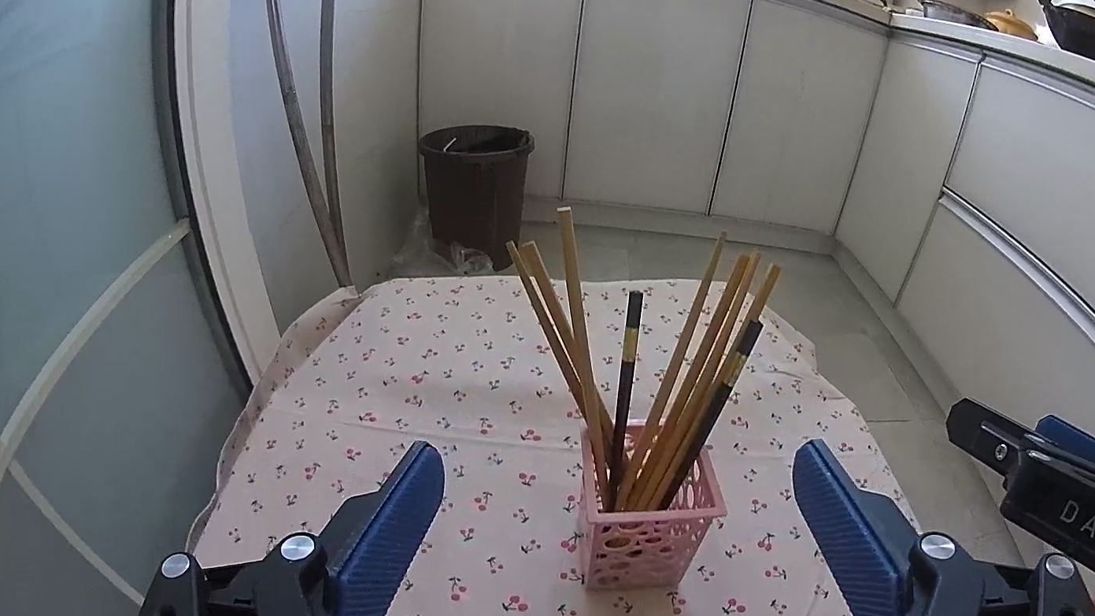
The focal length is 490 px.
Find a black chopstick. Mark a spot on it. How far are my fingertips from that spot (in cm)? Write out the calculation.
Where the fingertips would meet: at (620, 445), depth ≈ 13.1 cm
Black chopstick: at (636, 297), depth ≈ 28.4 cm
Forward = object depth - fingertip depth = 28.4 - 13.1 = 15.3 cm
Right of the fingertips ≈ 0.9 cm
Down from the fingertips ≈ -4.7 cm
Total distance = sqrt(forward^2 + right^2 + down^2) = sqrt(15.3^2 + 0.9^2 + (-4.7)^2) = 16.0 cm
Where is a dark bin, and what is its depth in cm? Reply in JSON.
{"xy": [474, 165], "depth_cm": 90.3}
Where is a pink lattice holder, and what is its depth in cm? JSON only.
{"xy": [627, 549], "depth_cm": 26.7}
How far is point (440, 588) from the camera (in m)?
0.278
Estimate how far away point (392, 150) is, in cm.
97.9
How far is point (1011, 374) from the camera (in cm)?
65.3
